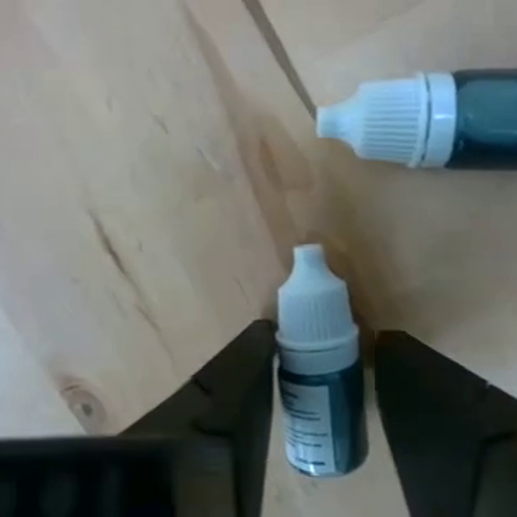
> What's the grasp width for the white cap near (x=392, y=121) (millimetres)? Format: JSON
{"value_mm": 14}
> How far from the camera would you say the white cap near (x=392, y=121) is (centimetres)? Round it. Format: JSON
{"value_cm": 8}
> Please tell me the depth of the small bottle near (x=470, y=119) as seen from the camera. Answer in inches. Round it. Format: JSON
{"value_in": 3}
